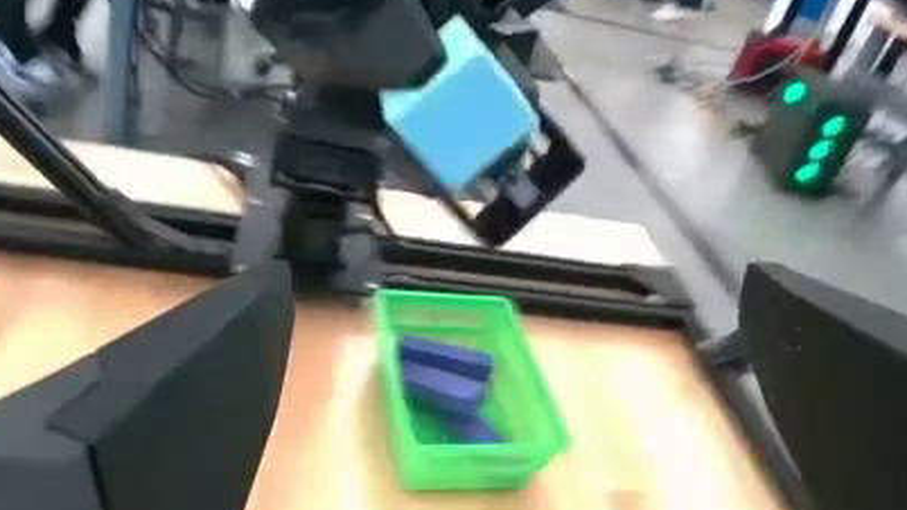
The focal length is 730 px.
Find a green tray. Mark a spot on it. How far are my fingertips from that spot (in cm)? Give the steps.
Where the fingertips would meet: pixel (507, 309), depth ≈ 10.9 cm
Green tray: pixel (463, 319), depth ≈ 57.5 cm
Forward = object depth − fingertip depth = 57.5 − 10.9 = 46.6 cm
Right of the fingertips ≈ 1.1 cm
Down from the fingertips ≈ 8.7 cm
Distance = √(forward² + right² + down²) = √(46.6² + 1.1² + 8.7²) = 47.4 cm
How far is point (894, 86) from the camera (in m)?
3.459
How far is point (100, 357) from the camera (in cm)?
7.7
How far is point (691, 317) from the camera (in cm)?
69.7
